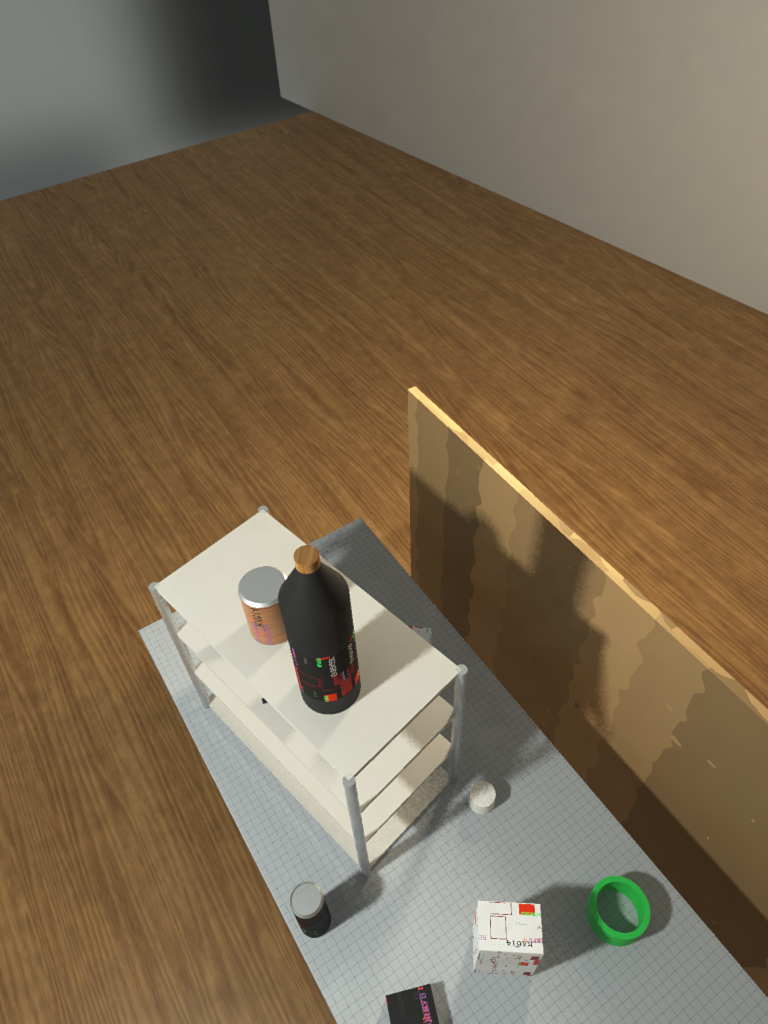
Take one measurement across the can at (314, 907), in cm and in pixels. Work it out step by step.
Real size ~ 5.1 cm
Endpoints: (294, 915), (326, 904)
Size in pixels = sqrt((326 - 294)**2 + (915 - 904)**2) = 34 px
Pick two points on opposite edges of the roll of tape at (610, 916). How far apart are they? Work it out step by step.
Real size ~ 10.2 cm
Endpoints: (595, 933), (639, 888)
Size in pixels = sqrt((639 - 595)**2 + (933 - 888)**2) = 63 px
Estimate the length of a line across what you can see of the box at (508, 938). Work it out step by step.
Real size ~ 10.0 cm
Endpoints: (473, 936), (542, 940)
Size in pixels = sqrt((542 - 473)**2 + (940 - 936)**2) = 69 px
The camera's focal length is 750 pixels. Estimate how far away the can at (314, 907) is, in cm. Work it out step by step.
Distance from the camera = focal length * real size / size in pixels = 750 * 5.1 / 34 = 112.5 cm
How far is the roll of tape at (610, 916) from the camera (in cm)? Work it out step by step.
Distance from the camera = focal length * real size / size in pixels = 750 * 10.2 / 63 = 121.4 cm
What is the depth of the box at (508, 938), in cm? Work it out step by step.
Distance from the camera = focal length * real size / size in pixels = 750 * 10.0 / 69 = 108.7 cm
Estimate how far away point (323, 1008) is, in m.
1.731
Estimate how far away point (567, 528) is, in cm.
139.7
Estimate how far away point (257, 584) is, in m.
1.091
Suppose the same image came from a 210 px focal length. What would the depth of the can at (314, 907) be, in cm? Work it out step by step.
Distance from the camera = focal length * real size / size in pixels = 210 * 5.1 / 34 = 31.5 cm
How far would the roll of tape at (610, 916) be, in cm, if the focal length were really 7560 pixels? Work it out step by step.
Distance from the camera = focal length * real size / size in pixels = 7560 * 10.2 / 63 = 1224.0 cm
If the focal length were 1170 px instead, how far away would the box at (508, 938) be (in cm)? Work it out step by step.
Distance from the camera = focal length * real size / size in pixels = 1170 * 10.0 / 69 = 169.6 cm
